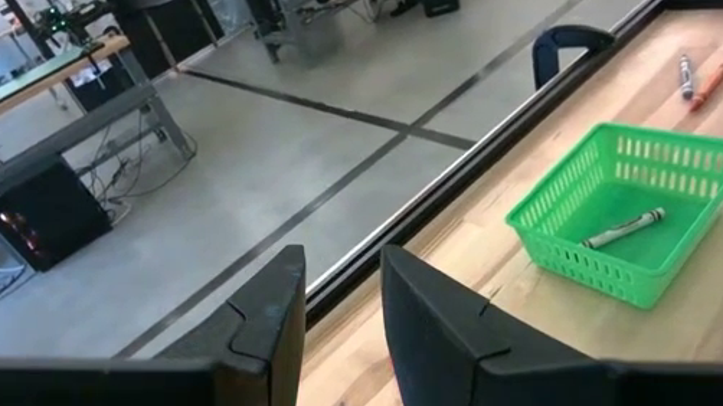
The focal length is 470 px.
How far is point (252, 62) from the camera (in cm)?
437.2
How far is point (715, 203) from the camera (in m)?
0.319
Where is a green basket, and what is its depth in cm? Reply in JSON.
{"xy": [634, 170], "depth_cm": 41.1}
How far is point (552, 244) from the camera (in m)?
0.348
